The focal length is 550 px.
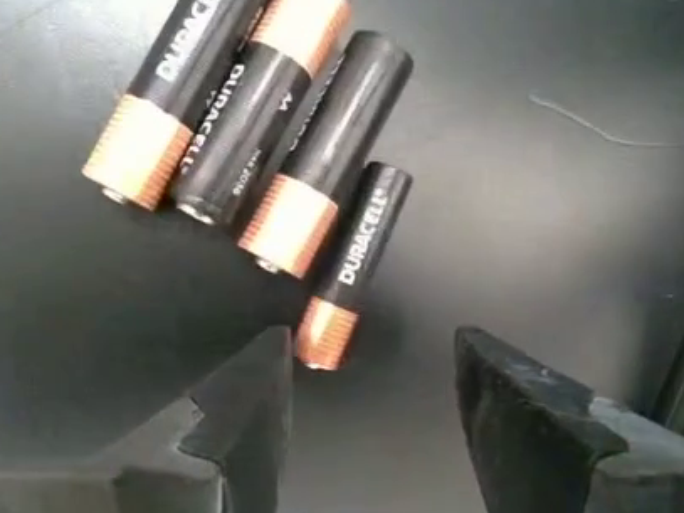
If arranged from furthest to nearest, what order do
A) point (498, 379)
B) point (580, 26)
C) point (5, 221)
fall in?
point (580, 26) → point (5, 221) → point (498, 379)

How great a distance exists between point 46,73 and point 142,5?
25mm

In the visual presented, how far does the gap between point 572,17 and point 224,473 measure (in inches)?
5.46

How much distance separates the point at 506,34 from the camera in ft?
0.454

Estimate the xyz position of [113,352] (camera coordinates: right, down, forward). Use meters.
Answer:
(-0.053, 0.022, 0.124)

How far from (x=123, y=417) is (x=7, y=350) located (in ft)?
0.097

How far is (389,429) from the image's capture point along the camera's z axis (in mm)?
144

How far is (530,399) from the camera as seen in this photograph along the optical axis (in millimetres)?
77

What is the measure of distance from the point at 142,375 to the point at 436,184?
8.4 cm

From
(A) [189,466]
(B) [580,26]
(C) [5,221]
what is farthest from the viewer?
(B) [580,26]

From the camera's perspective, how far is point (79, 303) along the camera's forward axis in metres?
0.121

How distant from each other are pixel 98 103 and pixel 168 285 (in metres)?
0.042

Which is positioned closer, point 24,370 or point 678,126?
point 24,370

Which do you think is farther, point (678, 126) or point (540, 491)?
point (678, 126)

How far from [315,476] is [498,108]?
0.341ft

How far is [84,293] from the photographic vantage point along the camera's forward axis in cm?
12.1

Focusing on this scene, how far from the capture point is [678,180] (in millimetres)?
158

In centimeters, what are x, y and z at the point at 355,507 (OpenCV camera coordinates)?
(0.3, 6.6, 14.4)

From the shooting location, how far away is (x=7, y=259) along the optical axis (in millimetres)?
115

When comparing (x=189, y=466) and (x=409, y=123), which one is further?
(x=409, y=123)

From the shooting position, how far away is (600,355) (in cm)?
15.8

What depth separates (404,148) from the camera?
5.30 inches

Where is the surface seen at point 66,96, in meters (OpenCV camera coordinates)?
(-0.058, -0.034, 0.113)
